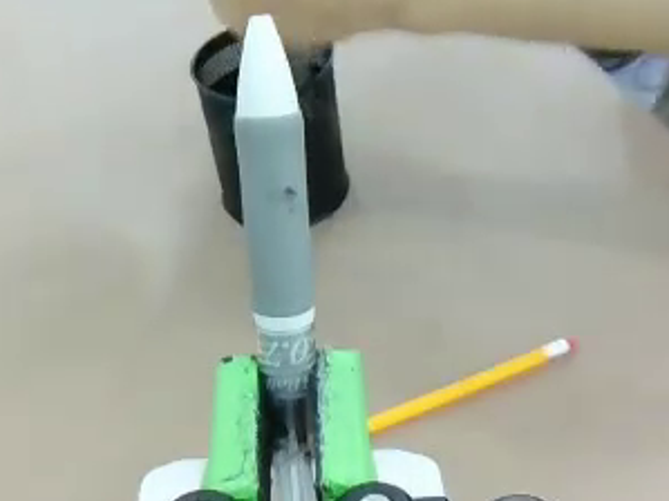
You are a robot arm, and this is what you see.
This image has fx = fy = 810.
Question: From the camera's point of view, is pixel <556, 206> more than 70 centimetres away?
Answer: No.

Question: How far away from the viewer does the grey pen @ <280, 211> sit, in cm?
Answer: The depth is 12.0 centimetres.

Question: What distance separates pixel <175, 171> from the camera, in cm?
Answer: The depth is 52.4 centimetres.

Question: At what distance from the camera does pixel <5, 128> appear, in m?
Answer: I'd estimate 0.581 metres.

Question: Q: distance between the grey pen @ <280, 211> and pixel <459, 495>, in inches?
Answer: About 10.5 inches apart.

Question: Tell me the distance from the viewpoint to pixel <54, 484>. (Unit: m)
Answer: About 0.370 metres.

